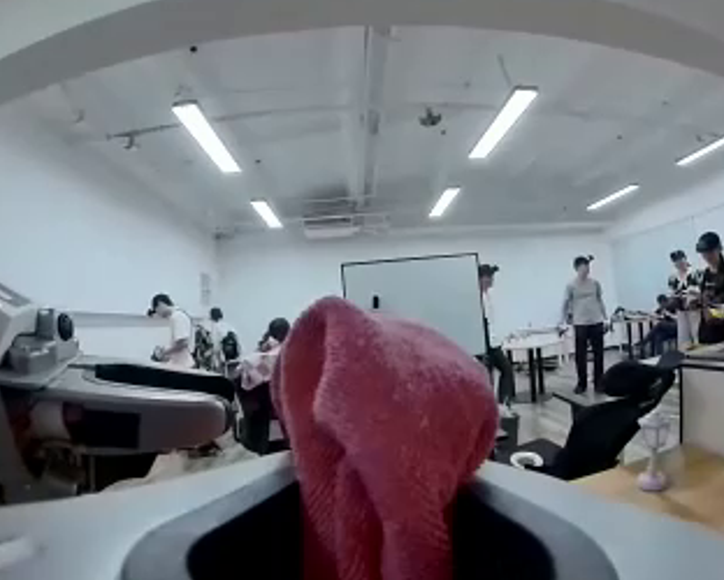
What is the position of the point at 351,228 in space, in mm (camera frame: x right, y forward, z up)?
(-192, 6194, 1104)

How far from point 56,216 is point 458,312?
3838mm

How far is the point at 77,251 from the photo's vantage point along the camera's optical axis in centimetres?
303.5

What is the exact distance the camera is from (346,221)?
244.12 inches

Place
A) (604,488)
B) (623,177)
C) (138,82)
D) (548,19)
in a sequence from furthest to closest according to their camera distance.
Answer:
1. (623,177)
2. (138,82)
3. (548,19)
4. (604,488)

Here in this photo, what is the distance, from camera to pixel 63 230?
9.260ft

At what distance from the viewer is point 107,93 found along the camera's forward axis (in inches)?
102.63

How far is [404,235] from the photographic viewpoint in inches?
246.30

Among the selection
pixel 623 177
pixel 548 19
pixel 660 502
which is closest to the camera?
pixel 660 502

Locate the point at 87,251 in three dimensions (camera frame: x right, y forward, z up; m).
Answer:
(-2.905, 3.177, 0.397)

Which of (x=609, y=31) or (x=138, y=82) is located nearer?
(x=609, y=31)

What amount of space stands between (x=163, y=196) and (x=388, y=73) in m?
3.604

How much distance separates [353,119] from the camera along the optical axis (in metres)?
3.731

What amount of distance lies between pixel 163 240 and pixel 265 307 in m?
2.184

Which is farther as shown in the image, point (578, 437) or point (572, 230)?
point (572, 230)

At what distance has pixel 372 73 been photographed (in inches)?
116.81

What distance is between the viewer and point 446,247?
6.188 meters

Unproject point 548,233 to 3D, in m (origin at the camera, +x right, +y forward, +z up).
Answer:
(3.561, 6.111, 1.092)

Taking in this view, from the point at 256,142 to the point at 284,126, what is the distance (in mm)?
502

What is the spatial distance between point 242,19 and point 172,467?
11.528 ft

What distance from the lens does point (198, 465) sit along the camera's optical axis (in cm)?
297.8

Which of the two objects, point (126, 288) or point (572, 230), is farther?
point (572, 230)

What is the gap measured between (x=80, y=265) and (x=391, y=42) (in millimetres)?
3733
